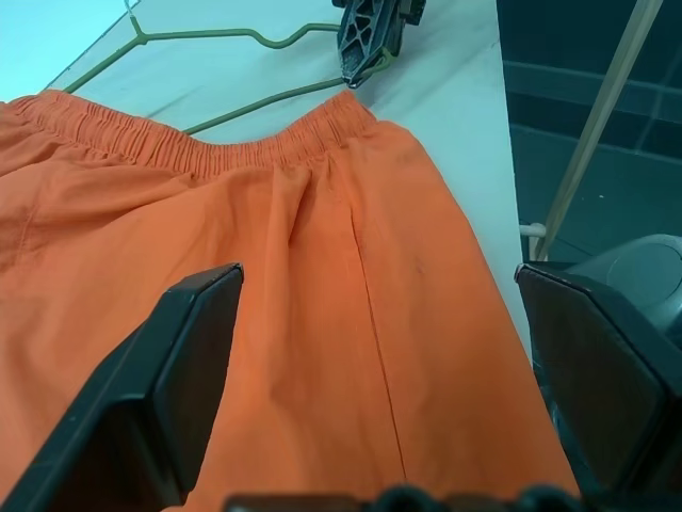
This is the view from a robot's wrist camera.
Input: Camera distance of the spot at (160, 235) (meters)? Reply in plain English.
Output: 0.215 meters.
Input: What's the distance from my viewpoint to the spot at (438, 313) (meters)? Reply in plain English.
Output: I'd say 0.183 meters.
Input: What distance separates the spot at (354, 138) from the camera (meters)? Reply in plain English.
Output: That's 0.247 meters.
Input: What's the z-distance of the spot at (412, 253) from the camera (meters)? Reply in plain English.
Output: The camera is 0.198 meters from the spot at (412, 253).
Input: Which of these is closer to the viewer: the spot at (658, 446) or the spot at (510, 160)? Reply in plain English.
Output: The nearer one is the spot at (658, 446).
